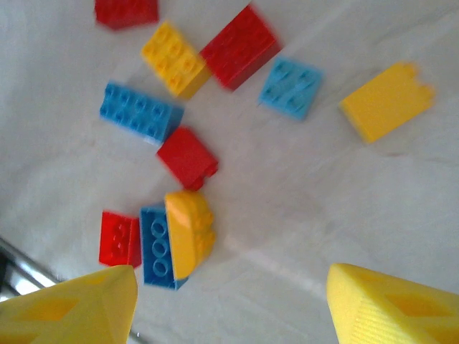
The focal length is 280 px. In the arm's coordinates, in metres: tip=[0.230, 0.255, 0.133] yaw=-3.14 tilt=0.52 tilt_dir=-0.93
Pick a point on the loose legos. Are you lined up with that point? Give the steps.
Loose legos: at (186, 154)
Going straight down, the gripper lands at: (282, 213)
Error right in the image ≈ -0.068 m
Error up in the image ≈ 0.043 m
Image right, in the arm's axes = (cos(yaw), sin(yaw)) = (cos(-3.14), sin(-3.14)) = (-1.000, -0.002)
Image up, in the arm's axes = (-sin(yaw), cos(yaw)) = (0.002, -1.000)
Move = error right × image right + error up × image up = -0.068 × (-1.000, -0.002) + 0.043 × (0.002, -1.000) = (0.068, -0.043) m
New position = tip + move = (0.230, 0.255) + (0.068, -0.043) = (0.298, 0.212) m
Length of the move = √(0.068² + (-0.043)²) = 0.080 m
Lined up (within 0.02 m)? 0.080 ≥ 0.02, so no
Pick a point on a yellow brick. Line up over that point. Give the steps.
Yellow brick: at (388, 101)
Going straight down, the gripper lands at: (282, 213)
Error right in the image ≈ 0.064 m
Error up in the image ≈ 0.072 m
Image right, in the arm's axes = (cos(yaw), sin(yaw)) = (cos(-3.14), sin(-3.14)) = (-1.000, -0.002)
Image up, in the arm's axes = (-sin(yaw), cos(yaw)) = (0.002, -1.000)
Move = error right × image right + error up × image up = 0.064 × (-1.000, -0.002) + 0.072 × (0.002, -1.000) = (-0.064, -0.072) m
New position = tip + move = (0.230, 0.255) + (-0.064, -0.072) = (0.166, 0.183) m
Length of the move = √((-0.064)² + (-0.072)²) = 0.096 m
Lined up to begin with (within 0.02 m)? 0.096 ≥ 0.02, so no
